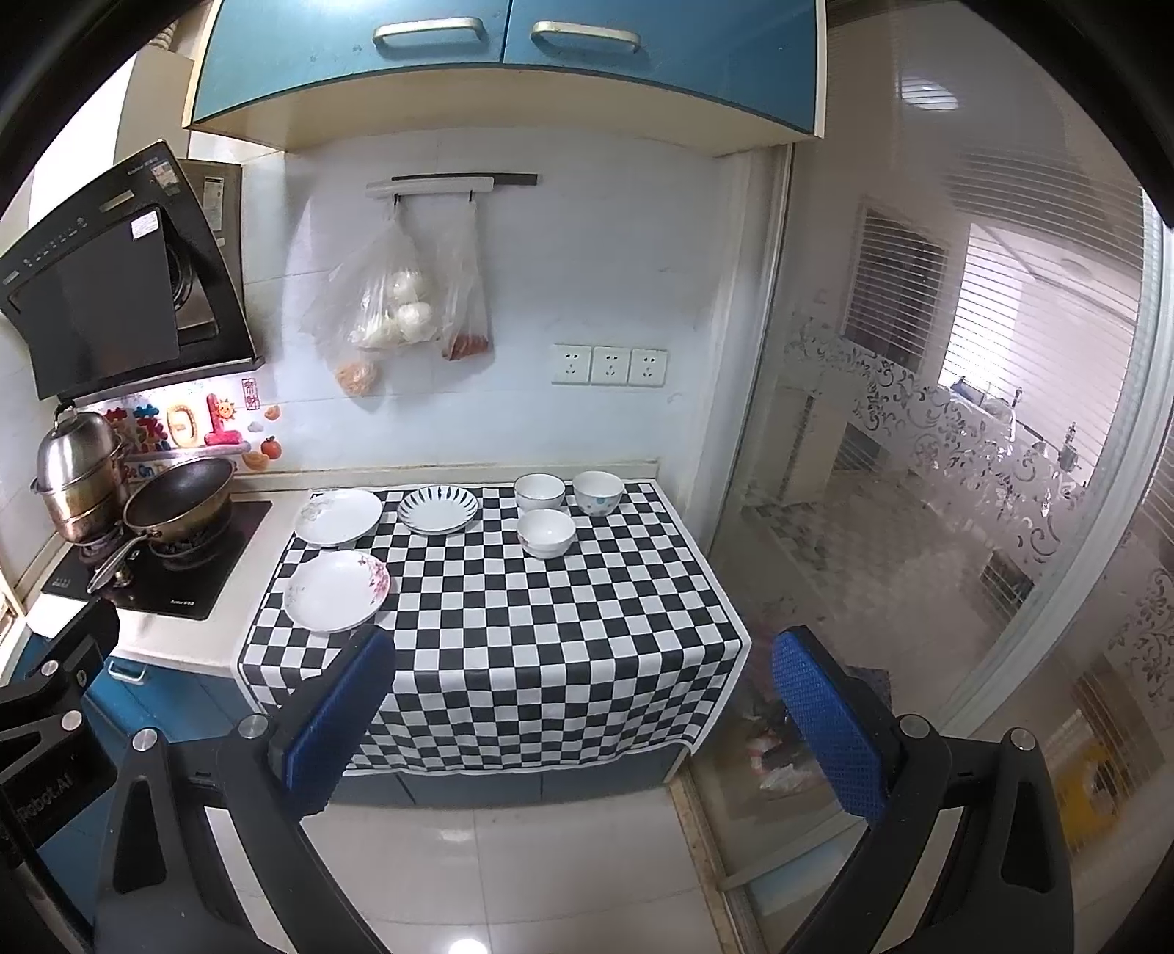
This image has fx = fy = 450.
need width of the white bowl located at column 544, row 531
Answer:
It measures about 12.7 centimetres.
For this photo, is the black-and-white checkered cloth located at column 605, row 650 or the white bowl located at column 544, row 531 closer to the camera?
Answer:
It's the black-and-white checkered cloth.
